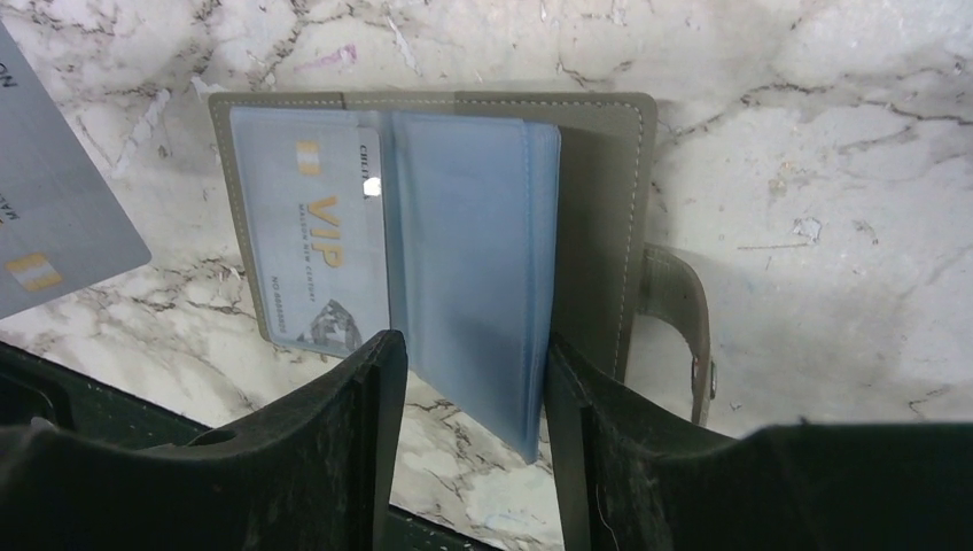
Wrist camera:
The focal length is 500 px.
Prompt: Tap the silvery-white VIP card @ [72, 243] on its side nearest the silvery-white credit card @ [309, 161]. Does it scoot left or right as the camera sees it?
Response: left

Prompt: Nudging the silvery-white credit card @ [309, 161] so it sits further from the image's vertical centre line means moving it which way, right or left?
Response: left

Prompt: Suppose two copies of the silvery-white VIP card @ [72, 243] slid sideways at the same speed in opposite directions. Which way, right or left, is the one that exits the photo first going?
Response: left

